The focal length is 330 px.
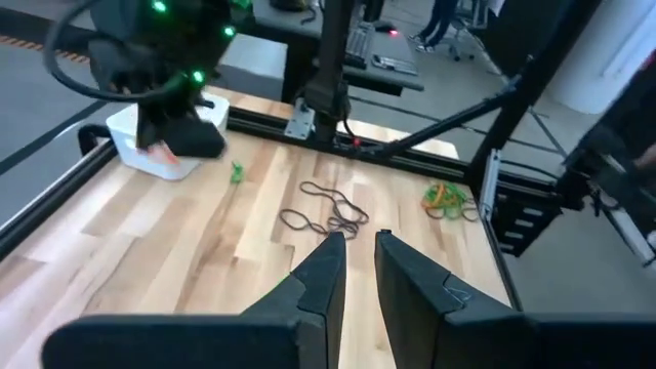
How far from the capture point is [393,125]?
9.225 feet

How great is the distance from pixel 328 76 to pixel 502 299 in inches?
19.58

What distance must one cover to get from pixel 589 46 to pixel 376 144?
438.0 cm

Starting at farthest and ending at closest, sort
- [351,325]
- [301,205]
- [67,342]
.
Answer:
[301,205], [351,325], [67,342]

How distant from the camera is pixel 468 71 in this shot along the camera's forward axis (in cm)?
442.5

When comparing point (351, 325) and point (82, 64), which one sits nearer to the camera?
point (351, 325)

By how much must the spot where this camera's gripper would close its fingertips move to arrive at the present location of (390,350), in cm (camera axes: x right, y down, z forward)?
(6.9, 19.6, 33.0)

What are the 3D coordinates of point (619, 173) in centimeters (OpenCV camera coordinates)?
(58.3, -2.9, 66.3)

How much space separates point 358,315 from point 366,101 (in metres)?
2.663

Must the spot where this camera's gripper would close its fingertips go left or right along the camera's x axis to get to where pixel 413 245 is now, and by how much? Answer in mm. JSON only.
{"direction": "right", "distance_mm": 138}

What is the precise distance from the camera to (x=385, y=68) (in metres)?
1.063

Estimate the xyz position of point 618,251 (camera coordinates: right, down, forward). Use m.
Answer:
(1.897, 0.419, 2.163)

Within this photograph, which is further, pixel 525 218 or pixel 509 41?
pixel 509 41

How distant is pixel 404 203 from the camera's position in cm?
68.0

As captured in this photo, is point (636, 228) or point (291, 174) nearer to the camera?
point (291, 174)

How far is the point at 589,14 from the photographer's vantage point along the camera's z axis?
0.532 meters

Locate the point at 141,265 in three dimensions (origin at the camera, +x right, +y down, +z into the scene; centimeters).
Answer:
(-26.1, 10.8, 45.5)

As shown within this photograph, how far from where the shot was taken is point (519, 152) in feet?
9.635

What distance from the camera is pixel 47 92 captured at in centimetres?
215.9

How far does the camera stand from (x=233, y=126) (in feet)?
2.437

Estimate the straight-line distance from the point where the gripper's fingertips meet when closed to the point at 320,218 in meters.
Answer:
0.489

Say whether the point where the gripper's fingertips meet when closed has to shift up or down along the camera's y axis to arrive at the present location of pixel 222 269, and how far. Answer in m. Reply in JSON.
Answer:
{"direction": "down", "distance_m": 0.098}

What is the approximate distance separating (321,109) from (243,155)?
18.6 cm

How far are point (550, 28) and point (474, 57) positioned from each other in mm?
4990

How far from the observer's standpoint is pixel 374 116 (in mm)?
2866

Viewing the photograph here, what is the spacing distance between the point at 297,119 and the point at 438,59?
4.336m

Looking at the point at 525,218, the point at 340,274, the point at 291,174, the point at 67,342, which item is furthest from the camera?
the point at 525,218
